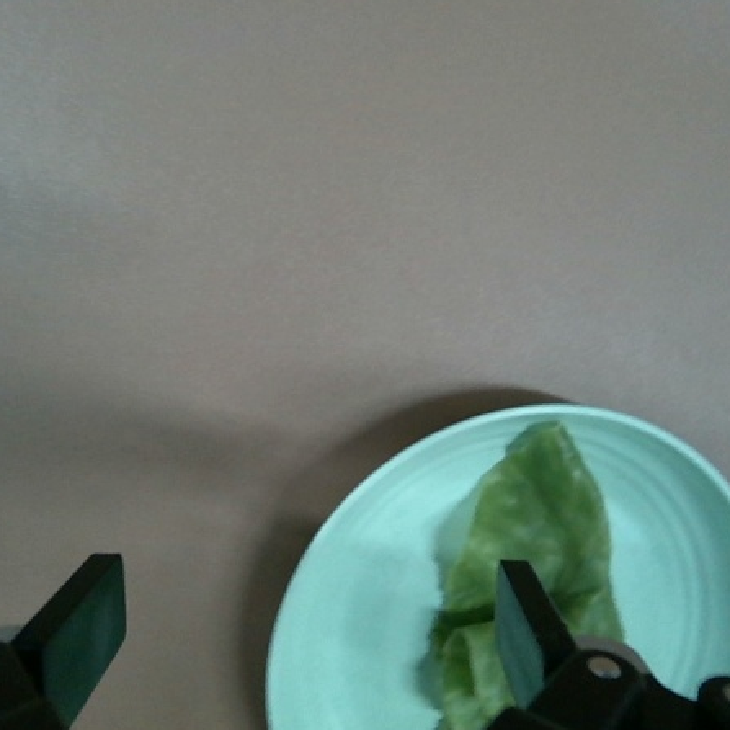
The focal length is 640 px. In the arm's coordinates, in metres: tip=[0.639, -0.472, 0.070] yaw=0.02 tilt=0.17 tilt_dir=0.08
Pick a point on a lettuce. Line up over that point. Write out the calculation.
Lettuce: at (539, 515)
Where the gripper would land: (291, 502)
Gap right in the picture ≈ 0.090 m
Gap up in the picture ≈ -0.005 m
Picture right, in the arm's axes = (cos(yaw), sin(yaw)) = (cos(0.02), sin(0.02)) = (1.000, 0.020)
Picture up, in the arm's axes = (-sin(yaw), cos(yaw)) = (-0.020, 1.000)
Move = gap right × picture right + gap up × picture up = 0.090 × (1.000, 0.020) + (-0.005) × (-0.020, 1.000) = (0.090, -0.003) m
Goal = tip + move = (0.639, -0.472) + (0.090, -0.003) = (0.729, -0.475) m
Distance to move = √(0.090² + (-0.003)²) = 0.090 m
Already lined up (within 0.02 m)? 0.090 ≥ 0.02, so no
